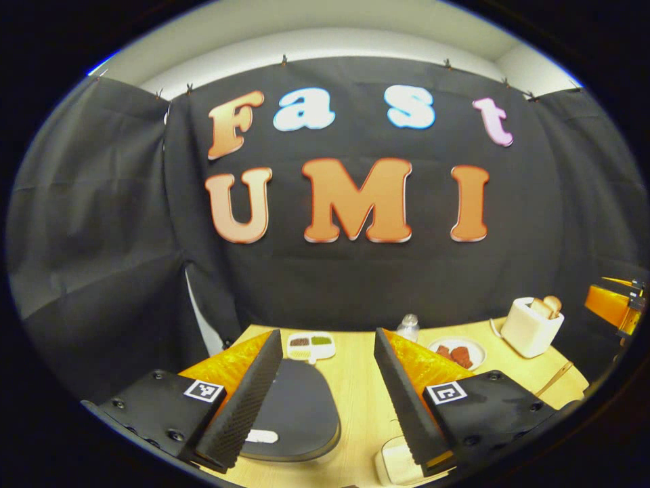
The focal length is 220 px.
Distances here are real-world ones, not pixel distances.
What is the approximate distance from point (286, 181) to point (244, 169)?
20.8 centimetres

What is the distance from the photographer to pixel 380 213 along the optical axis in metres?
0.685

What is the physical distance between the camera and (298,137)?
71.6cm

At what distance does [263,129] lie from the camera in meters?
0.745

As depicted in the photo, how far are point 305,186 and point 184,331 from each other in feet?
3.347

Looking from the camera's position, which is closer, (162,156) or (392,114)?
(392,114)

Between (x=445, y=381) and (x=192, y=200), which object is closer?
(x=445, y=381)

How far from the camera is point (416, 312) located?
2.380 ft

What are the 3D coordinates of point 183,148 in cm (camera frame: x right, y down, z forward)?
(-73.8, -56.3, 84.7)

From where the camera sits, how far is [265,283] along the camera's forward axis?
0.853 m

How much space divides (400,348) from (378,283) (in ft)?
2.102

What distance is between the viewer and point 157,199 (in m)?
0.795

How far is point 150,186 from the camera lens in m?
0.749

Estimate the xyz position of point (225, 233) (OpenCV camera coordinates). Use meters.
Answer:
(-0.435, -0.053, 0.873)

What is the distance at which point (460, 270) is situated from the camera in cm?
66.3

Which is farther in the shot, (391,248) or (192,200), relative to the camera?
(192,200)

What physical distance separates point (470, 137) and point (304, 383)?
105.1 cm

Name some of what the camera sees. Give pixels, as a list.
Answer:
- rice cooker [290, 413]
